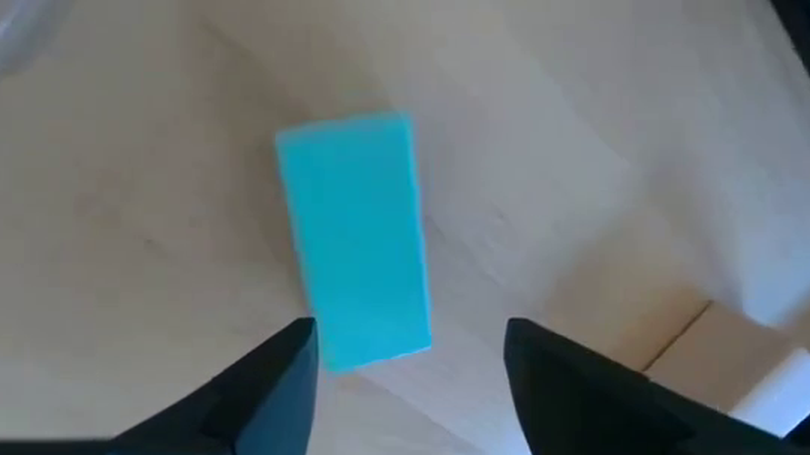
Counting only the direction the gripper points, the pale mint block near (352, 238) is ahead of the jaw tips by 21mm.
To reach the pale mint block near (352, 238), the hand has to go left.
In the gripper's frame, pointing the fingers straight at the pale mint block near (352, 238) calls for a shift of 12mm left and 20mm up.
